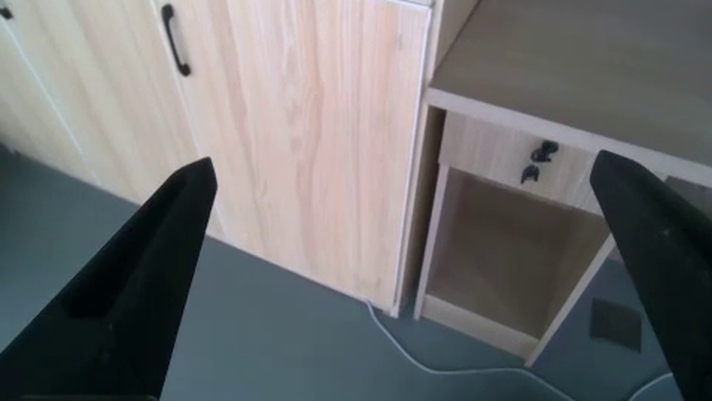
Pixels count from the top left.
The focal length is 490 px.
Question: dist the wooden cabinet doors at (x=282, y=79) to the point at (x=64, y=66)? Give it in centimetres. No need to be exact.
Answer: It comes to 50 cm.

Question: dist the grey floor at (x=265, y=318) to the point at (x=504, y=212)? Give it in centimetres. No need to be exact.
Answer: It comes to 60 cm.

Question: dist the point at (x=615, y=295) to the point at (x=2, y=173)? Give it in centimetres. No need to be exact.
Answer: It comes to 163 cm.

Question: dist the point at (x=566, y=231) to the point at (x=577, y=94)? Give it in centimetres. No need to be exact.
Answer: It comes to 57 cm.

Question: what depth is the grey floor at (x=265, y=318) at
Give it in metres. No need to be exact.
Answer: Looks like 1.12 m.

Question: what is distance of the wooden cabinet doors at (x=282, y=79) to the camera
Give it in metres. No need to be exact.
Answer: I'd say 0.71 m.

